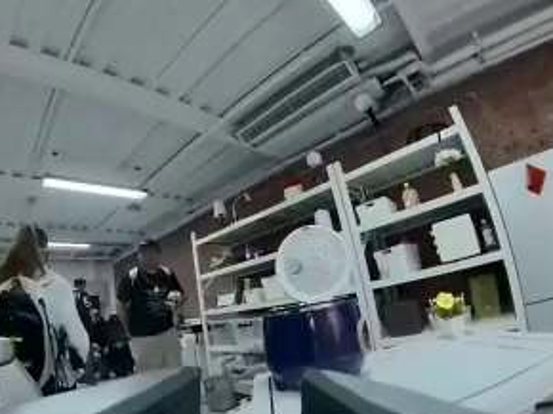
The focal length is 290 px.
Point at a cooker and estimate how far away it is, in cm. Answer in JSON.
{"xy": [313, 336], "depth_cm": 65.0}
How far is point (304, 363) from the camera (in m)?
0.64
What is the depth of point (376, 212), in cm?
193.5
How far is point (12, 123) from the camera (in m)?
2.05
